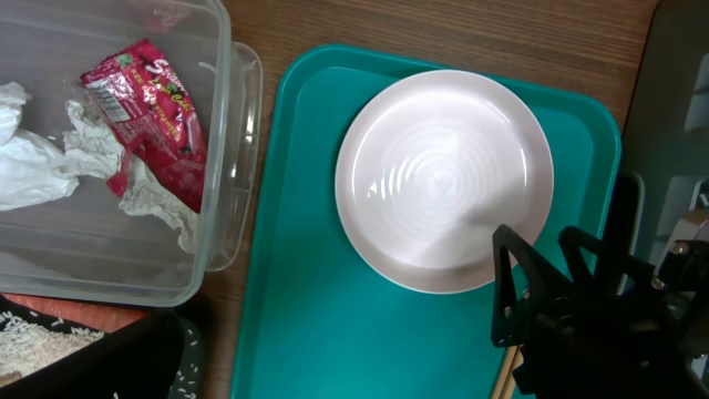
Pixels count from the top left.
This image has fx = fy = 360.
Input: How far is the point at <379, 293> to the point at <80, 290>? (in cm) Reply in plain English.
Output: The actual distance between the point at <379, 293> and the point at <80, 290> is close to 22.0 cm.
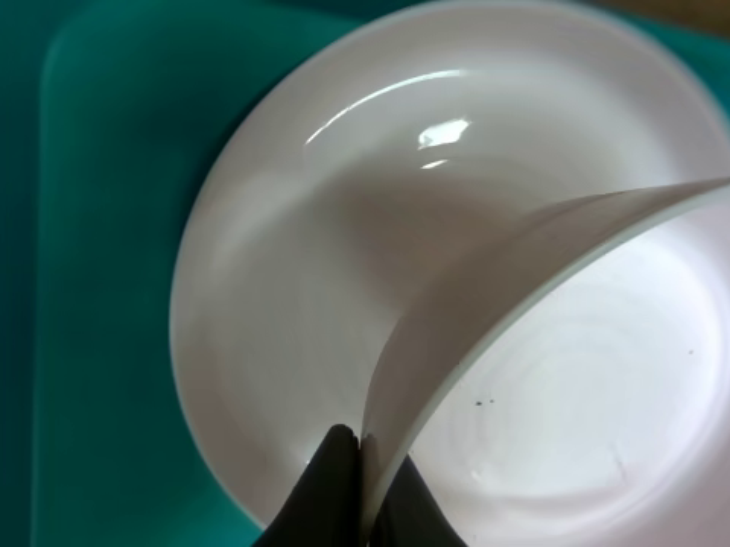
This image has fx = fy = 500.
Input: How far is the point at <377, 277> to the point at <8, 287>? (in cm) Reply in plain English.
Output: The actual distance between the point at <377, 277> and the point at <8, 287> is close to 10.9 cm.
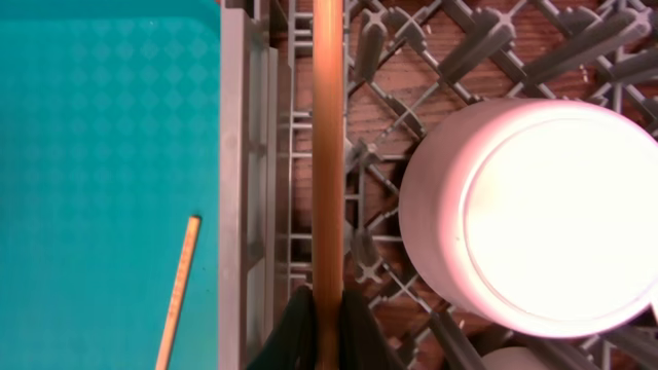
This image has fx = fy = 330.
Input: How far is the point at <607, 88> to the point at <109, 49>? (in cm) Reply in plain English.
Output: The actual distance between the point at <607, 88> and the point at <109, 49> is close to 33.2 cm.
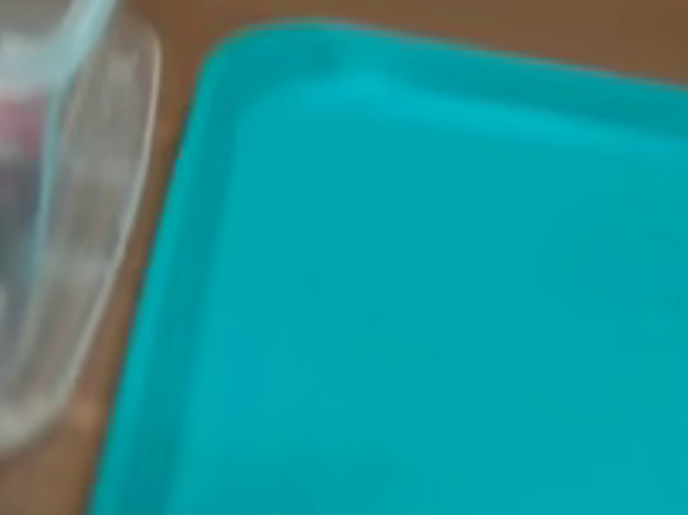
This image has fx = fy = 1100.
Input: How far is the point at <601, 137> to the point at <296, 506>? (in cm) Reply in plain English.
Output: The actual distance between the point at <601, 137> and the point at <296, 506> is close to 21.1 cm.
